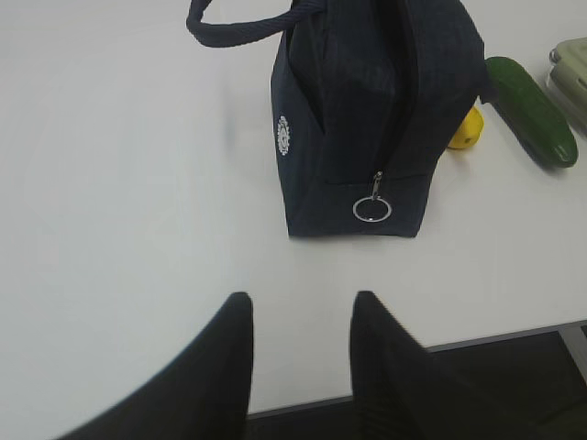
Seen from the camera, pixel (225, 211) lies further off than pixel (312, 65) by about 0.107 metres.
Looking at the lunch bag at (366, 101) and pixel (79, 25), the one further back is pixel (79, 25).
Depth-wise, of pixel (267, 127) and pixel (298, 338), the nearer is pixel (298, 338).
